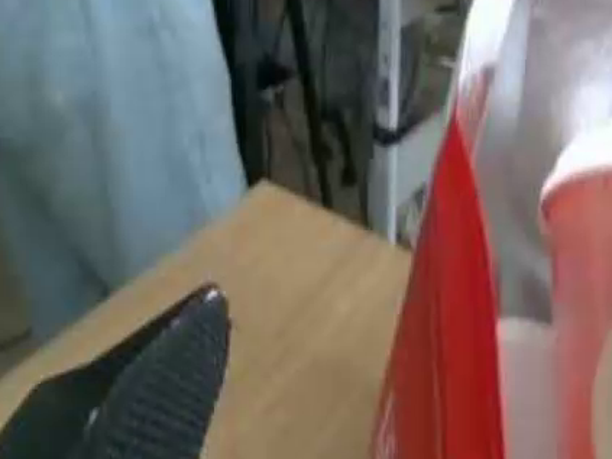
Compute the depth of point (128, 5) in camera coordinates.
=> 33.1 inches
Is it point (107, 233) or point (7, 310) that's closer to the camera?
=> point (107, 233)
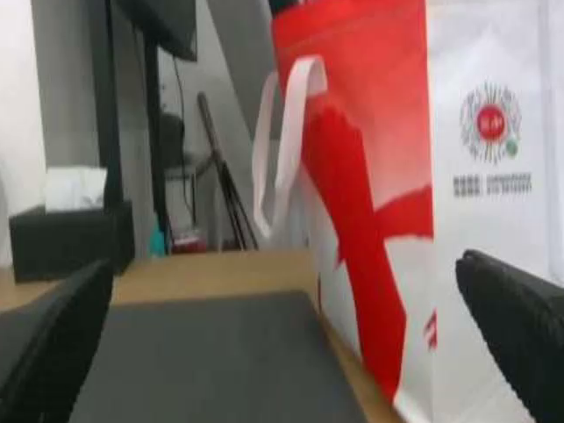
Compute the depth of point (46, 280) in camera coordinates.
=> 28.2 inches
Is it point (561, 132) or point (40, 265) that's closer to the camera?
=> point (561, 132)
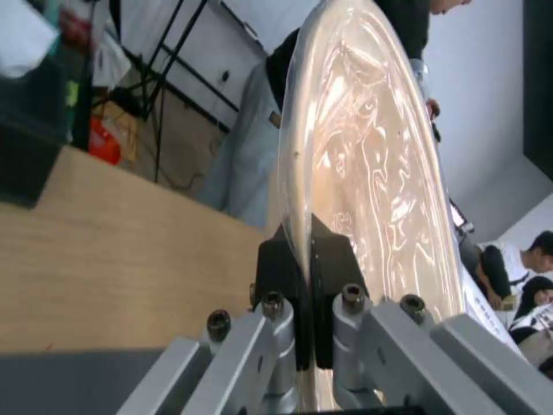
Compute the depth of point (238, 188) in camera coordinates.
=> 40.8 inches
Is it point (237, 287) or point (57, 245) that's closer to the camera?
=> point (57, 245)
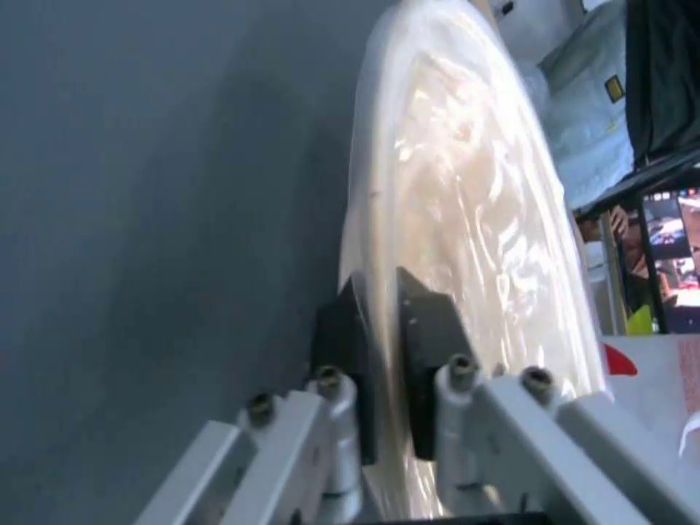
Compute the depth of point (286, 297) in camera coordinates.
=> 6.0 inches
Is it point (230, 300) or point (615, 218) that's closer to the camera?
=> point (230, 300)
